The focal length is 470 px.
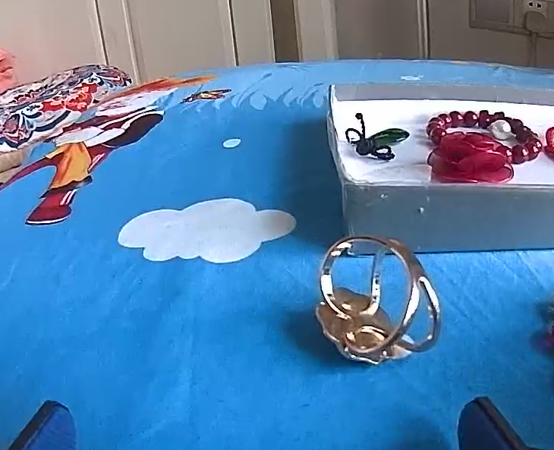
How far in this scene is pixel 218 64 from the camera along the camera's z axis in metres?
0.938

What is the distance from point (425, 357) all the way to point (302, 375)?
4.1 cm

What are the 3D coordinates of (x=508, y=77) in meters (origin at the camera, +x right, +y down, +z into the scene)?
(0.262, -0.174, 0.472)

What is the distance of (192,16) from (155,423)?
0.924 metres

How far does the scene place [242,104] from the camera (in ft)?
1.346

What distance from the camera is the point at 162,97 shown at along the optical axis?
457 millimetres

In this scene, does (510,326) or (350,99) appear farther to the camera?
(350,99)

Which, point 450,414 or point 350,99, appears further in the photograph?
point 350,99

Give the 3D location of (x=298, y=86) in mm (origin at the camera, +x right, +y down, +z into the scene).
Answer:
(21, -137, 449)

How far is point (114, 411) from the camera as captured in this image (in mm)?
134

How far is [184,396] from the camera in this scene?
5.47 inches

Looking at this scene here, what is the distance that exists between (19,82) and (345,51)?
0.843 metres

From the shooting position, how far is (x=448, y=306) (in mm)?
163

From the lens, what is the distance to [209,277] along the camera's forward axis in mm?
193

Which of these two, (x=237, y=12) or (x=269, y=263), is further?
(x=237, y=12)

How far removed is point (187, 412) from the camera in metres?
0.133

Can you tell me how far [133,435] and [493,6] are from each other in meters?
0.924
